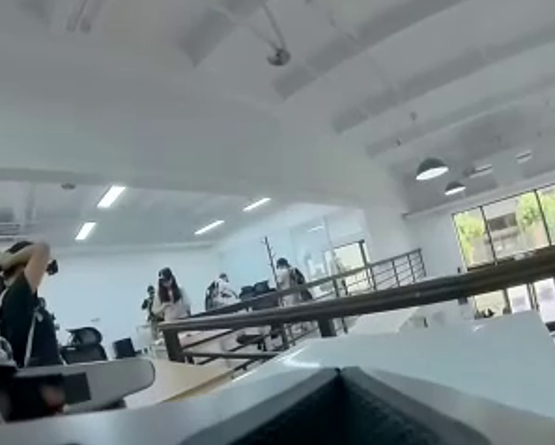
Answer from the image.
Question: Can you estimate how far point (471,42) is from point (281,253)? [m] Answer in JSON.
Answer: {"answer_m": 4.65}

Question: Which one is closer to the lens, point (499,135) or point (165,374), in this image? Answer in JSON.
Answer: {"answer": "point (165,374)"}

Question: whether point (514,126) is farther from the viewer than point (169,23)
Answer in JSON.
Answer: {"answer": true}

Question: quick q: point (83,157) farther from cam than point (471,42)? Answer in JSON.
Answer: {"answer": false}

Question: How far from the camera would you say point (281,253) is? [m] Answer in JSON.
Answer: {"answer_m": 5.32}

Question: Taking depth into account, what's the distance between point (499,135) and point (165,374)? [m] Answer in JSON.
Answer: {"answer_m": 6.47}

